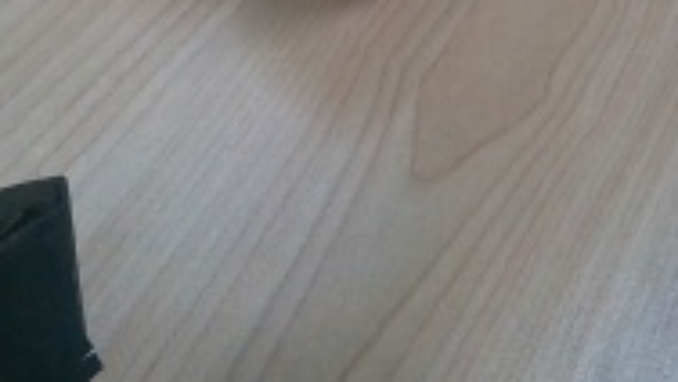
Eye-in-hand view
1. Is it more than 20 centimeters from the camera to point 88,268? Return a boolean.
false
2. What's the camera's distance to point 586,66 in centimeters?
around 15.5 centimeters
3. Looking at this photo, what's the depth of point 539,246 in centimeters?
around 13.1 centimeters
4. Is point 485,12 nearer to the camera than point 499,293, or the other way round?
point 499,293
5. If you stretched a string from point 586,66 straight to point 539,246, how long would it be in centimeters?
around 4.5 centimeters
